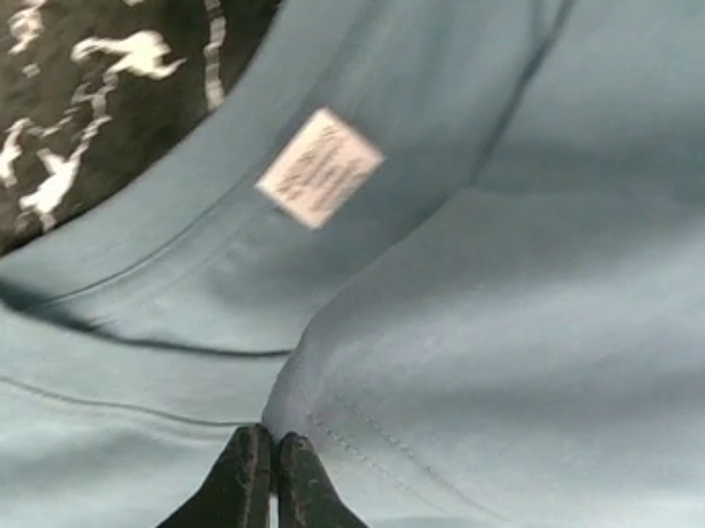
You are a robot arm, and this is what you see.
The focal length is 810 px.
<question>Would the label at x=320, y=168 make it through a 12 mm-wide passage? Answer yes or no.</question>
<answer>no</answer>
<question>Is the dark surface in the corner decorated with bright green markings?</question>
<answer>No, its markings are whitish.</answer>
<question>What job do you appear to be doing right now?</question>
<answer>Handling a garment, perhaps folding or spreading it.</answer>
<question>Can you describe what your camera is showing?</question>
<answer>A blue-grey garment fills most of the view, with a small pale tag near its neckline and stitched seams. Dark gripper tips at the bottom are at a fold of the fabric. In the upper left corner, a dark surface with whitish, irregular markings is visible.</answer>
